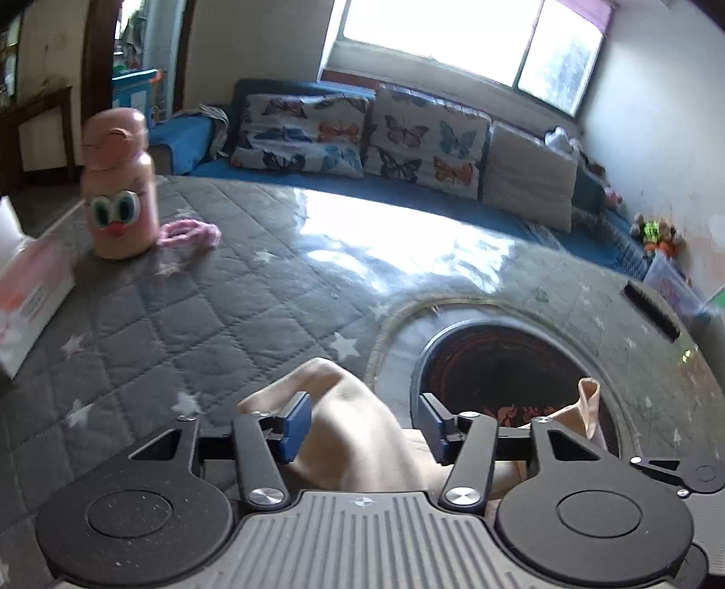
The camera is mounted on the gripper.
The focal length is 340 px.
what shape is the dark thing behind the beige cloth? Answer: It's round, like a plate or shallow bowl.
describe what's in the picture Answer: A black two-jaw gripper is over a grey star-patterned tabletop with a beige cloth, a dark round item and a pink bottle with a cartoon face, and there's a blue sofa with cushions under a window behind.
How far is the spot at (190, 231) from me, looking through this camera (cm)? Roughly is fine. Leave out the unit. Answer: 34
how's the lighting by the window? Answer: very bright, window is blown out
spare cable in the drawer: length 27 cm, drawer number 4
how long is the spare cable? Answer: 27 cm
